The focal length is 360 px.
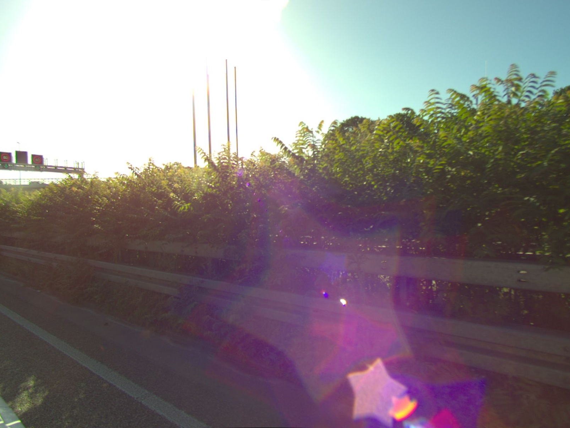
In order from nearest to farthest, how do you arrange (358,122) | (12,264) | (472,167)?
1. (472,167)
2. (358,122)
3. (12,264)

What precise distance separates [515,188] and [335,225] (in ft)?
4.98

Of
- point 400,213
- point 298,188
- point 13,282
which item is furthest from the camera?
point 13,282

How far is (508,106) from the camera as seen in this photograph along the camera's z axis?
3.25m

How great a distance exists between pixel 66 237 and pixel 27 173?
50.0 metres

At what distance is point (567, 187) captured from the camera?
2651 mm

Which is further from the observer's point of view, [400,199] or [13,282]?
[13,282]

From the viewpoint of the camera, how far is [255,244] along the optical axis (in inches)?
166

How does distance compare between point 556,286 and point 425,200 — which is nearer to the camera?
point 556,286

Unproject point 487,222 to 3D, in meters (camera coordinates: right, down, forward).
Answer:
(1.63, 0.06, 2.95)

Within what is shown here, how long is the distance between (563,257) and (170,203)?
15.7ft

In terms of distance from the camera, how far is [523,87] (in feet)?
10.5

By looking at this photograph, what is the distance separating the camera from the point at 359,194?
3.60 metres

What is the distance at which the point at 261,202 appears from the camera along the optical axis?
4.68 m

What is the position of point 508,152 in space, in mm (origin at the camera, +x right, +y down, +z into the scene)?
(1691, -453, 2781)

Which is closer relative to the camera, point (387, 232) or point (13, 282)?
point (387, 232)

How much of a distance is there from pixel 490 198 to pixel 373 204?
3.21 ft

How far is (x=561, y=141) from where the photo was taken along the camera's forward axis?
107 inches

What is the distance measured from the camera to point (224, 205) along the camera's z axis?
180 inches

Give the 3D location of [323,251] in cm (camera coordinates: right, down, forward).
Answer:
(39, 37, 366)

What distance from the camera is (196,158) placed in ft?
216

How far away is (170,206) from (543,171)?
4567mm

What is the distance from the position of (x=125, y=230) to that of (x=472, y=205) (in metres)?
5.59
